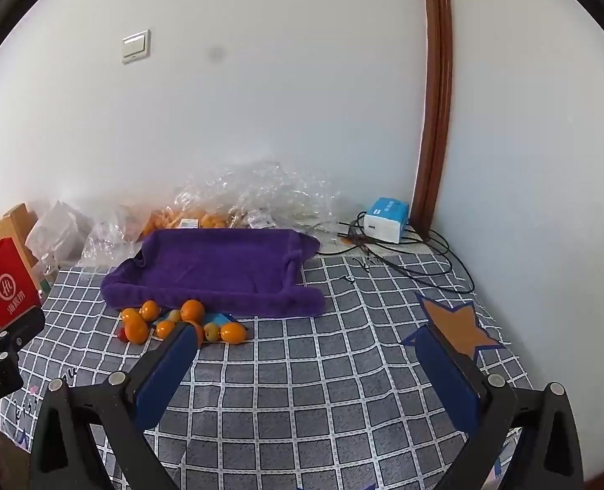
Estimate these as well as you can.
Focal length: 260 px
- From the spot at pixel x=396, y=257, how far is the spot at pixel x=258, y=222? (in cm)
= 31.6
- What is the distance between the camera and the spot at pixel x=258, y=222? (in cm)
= 57.6
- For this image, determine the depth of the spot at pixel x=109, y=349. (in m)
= 0.292
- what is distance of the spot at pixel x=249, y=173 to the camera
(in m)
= 0.624
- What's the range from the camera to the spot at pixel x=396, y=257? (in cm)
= 52.5
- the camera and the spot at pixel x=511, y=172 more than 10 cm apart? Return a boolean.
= true
